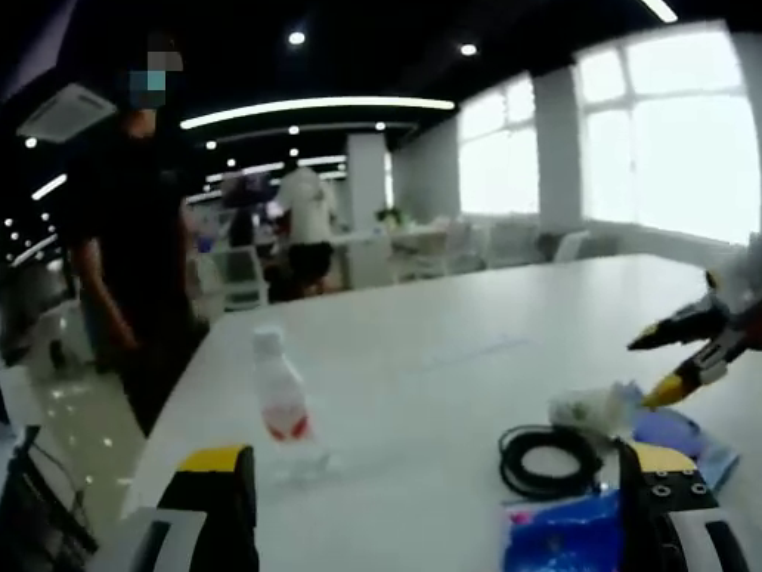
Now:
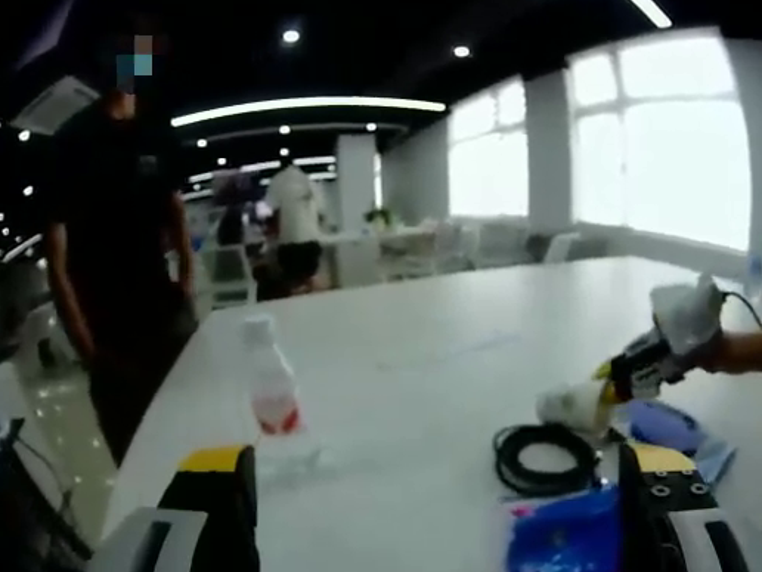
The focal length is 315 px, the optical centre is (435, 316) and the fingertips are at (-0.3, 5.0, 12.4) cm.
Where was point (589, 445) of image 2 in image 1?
[593, 449]
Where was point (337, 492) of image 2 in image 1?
[344, 496]
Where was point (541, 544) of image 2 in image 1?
[537, 549]
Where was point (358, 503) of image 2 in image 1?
[364, 506]
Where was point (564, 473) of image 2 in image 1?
[566, 477]
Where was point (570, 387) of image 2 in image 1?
[579, 393]
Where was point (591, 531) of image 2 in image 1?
[588, 536]
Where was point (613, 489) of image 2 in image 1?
[613, 494]
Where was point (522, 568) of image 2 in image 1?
out of view
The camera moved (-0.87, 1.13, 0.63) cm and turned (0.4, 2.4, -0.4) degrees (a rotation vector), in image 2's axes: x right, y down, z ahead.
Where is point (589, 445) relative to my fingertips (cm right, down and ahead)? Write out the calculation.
In image 1: (593, 449)
Lens distortion: too large to triangulate
Depth by eye ≈ 29.5 cm
Right of the camera ≈ 17.0 cm
Down from the camera ≈ 14.2 cm
Offset = (right, down, depth) − fingertips = (17.0, 14.2, 29.5) − (-0.3, 5.0, 12.4) = (17.3, 9.2, 17.1) cm
Would the fingertips close on that exact spot? no
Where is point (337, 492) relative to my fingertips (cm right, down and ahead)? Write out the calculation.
In image 1: (344, 496)
Lens distortion: too large to triangulate
Depth by eye ≈ 26.6 cm
Right of the camera ≈ -9.7 cm
Down from the camera ≈ 17.6 cm
Offset = (right, down, depth) − fingertips = (-9.7, 17.6, 26.6) − (-0.3, 5.0, 12.4) = (-9.4, 12.6, 14.2) cm
Would the fingertips close on that exact spot? no
